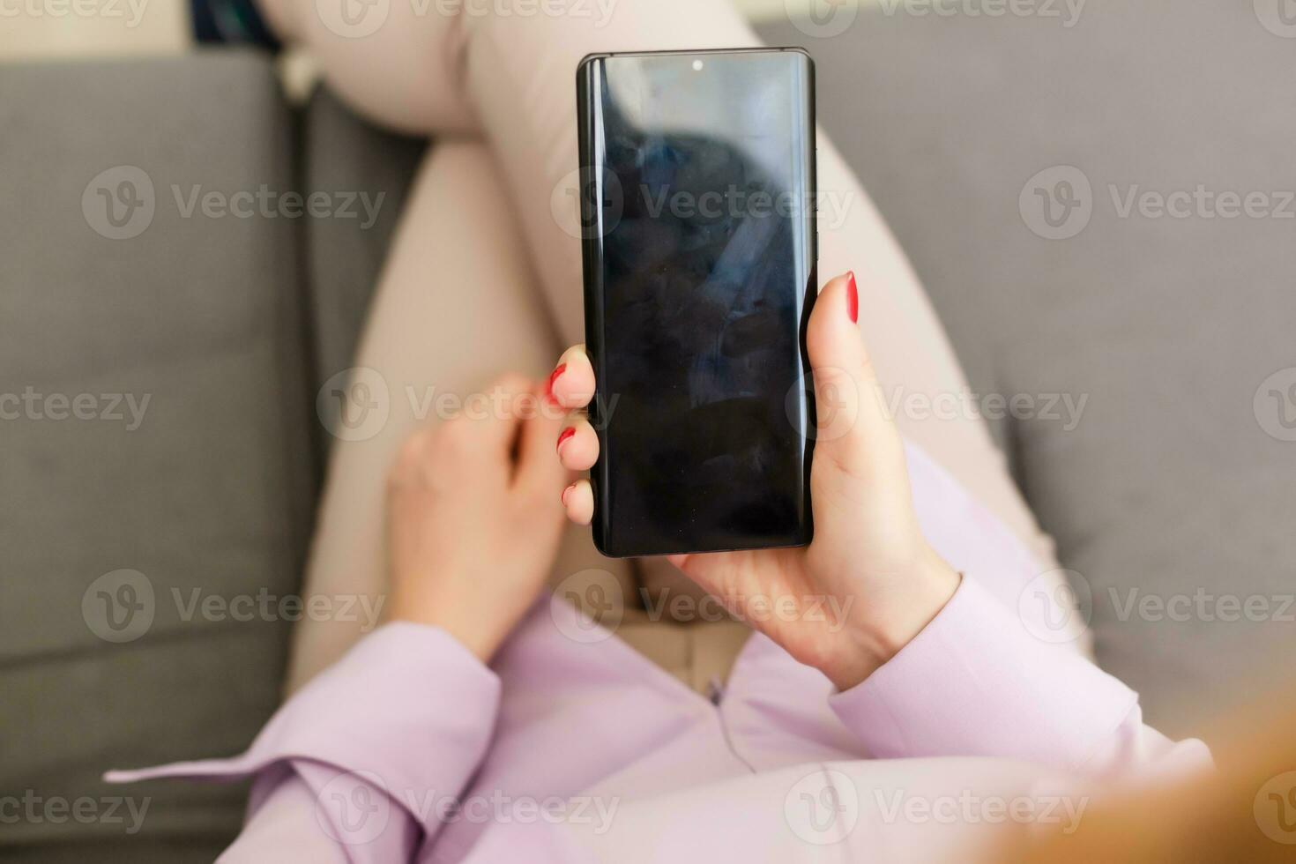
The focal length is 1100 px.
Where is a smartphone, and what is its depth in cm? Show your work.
Position in the image: (697, 297)
Edge pixels: (697, 52), (702, 549)
Size in pixels = √((702 - 697)² + (549 - 52)²) = 497 px
Actual size ≈ 15.6 cm
Depth = focal length × actual size / size in pixels = 1100 × 15.6 / 497 = 34.5 cm
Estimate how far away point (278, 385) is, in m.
0.492
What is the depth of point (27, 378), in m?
0.456
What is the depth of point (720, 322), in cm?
34.5
